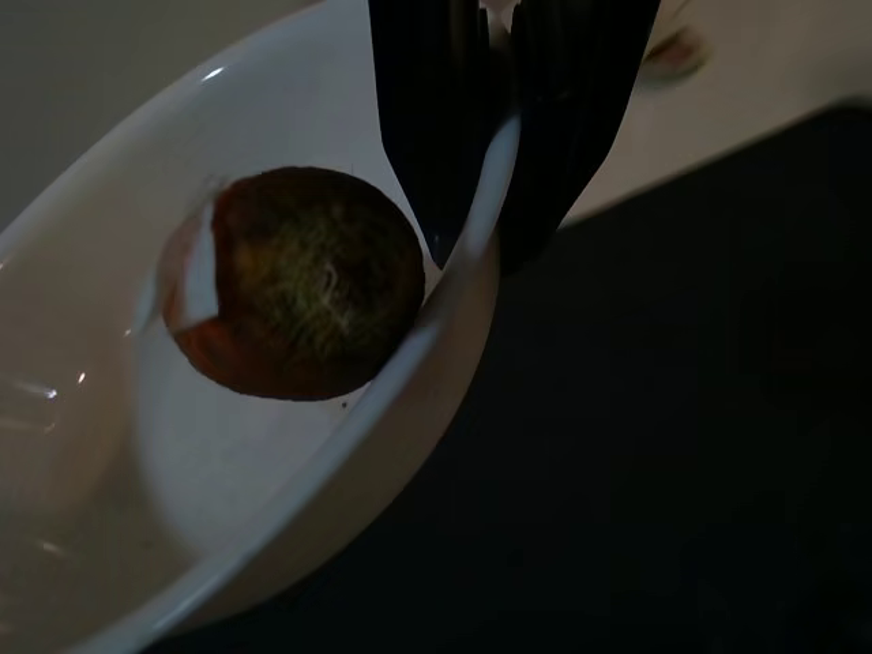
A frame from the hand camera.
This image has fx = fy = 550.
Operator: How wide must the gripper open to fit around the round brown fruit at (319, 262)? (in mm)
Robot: About 27 mm.
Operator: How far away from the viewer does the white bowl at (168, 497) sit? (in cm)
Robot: About 14.2 cm.
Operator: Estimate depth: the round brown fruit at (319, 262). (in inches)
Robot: About 2.7 in.
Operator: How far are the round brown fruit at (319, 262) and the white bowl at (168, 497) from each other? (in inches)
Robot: About 4.1 in.
